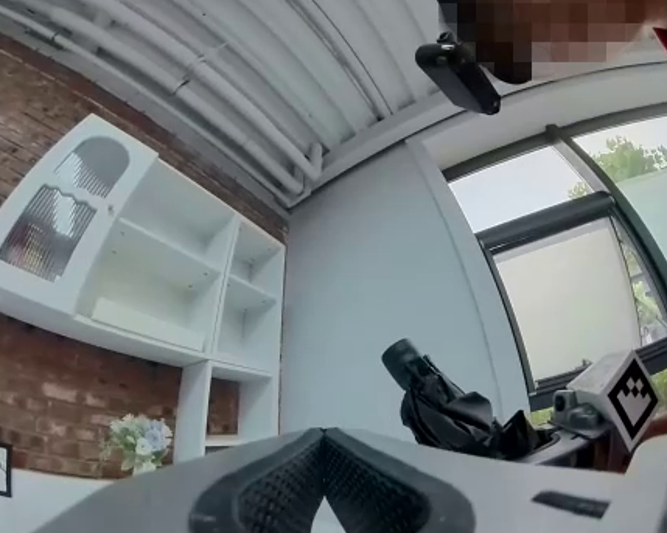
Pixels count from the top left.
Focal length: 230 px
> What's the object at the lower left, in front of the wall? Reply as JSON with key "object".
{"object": "bunch of white and blue flowers"}
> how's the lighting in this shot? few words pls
bright daylight, hazy and low contrast
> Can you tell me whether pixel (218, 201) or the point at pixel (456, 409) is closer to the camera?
The point at pixel (456, 409) is the nearer one.
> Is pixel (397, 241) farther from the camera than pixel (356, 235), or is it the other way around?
Probably pixel (356, 235).
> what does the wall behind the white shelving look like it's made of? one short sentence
It looks like it's made of reddish-brown brick.
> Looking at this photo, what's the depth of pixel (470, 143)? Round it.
Looks like 61 inches.
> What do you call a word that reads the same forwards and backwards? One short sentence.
A word that reads the same both ways is called a palindrome.
